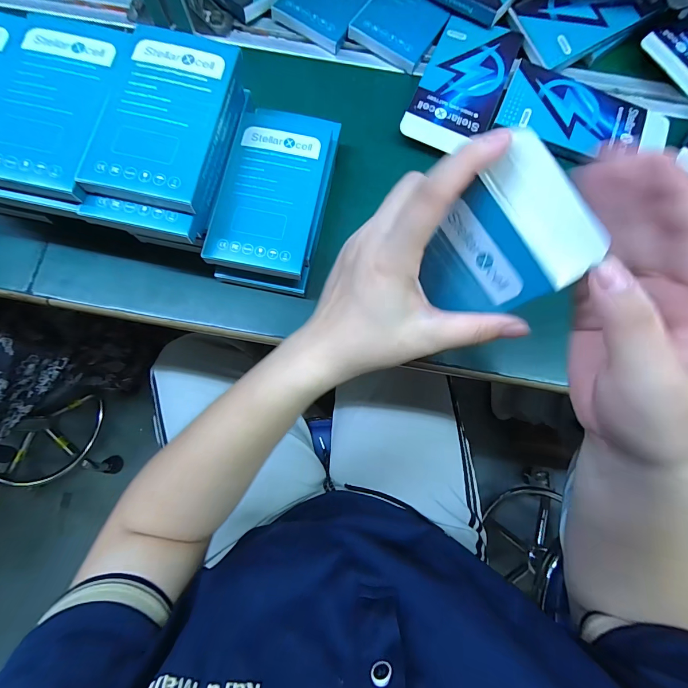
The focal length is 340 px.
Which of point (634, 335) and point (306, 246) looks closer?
point (634, 335)

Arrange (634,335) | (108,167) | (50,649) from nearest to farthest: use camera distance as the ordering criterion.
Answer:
(634,335), (50,649), (108,167)

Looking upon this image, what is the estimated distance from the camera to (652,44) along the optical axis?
1.116 feet

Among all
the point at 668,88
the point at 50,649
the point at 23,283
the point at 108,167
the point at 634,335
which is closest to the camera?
the point at 634,335

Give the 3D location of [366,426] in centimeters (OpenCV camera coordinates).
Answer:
(3.3, 12.3, 50.2)

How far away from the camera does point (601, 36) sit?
0.337 metres

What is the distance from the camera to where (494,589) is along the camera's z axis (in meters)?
0.237

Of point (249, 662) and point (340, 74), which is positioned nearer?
point (249, 662)

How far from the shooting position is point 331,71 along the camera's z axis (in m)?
0.347

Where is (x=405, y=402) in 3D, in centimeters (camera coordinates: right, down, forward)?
(9.3, 8.9, 50.8)

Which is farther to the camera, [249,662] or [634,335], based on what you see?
[249,662]

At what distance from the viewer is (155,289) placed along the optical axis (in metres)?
0.295

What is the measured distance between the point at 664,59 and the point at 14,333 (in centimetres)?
83.5

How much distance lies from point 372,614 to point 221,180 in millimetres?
332

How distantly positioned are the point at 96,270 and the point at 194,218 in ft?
0.418

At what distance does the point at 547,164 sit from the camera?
0.161 meters

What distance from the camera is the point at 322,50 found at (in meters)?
0.347

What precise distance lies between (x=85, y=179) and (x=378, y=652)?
0.349 m

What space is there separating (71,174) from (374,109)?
27.2cm

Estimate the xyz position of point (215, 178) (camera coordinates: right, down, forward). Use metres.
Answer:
(-0.101, -0.129, 0.263)

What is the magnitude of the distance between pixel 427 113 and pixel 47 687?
0.477 m

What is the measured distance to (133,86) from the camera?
0.783ft

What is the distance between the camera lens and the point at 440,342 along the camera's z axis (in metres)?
0.199
